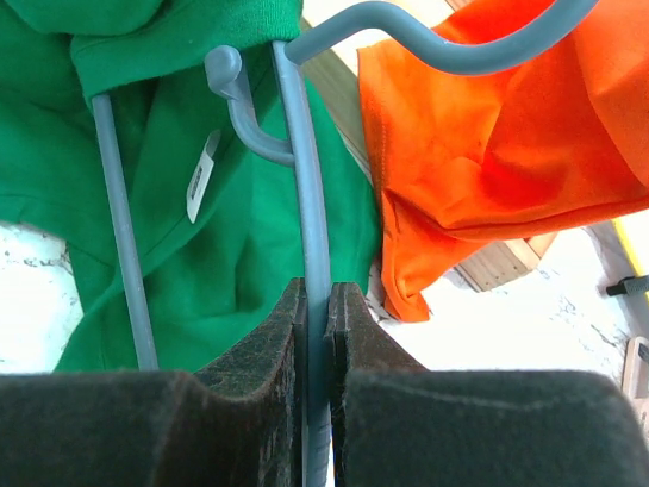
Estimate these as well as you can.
Q1. depth from camera for the point at <612, 131>
A) 13.1 in
B) 57.0 in
C) 27.3 in
D) 6.3 in
A1. D

Q2. Checking: how far is the point at <269, 378> from my camera right now?
A) 1.9 in
B) 2.9 in
C) 1.2 in
D) 4.6 in
A2. B

Q3. What is the depth separation between the point at <195, 223> and the point at <607, 263>, the farther of the two?
A) 3.0 in
B) 5.1 in
C) 8.7 in
D) 14.7 in
A3. C

